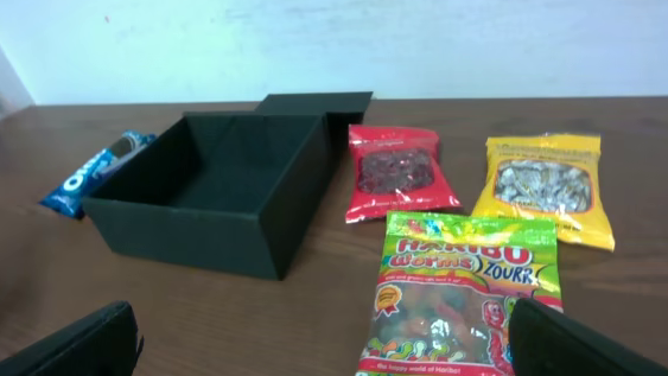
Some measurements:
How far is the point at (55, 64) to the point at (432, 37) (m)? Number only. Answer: 0.841
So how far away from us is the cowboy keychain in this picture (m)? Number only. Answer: Not visible.
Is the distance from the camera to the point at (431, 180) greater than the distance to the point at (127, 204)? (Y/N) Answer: Y.
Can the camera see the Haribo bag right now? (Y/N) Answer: Y.
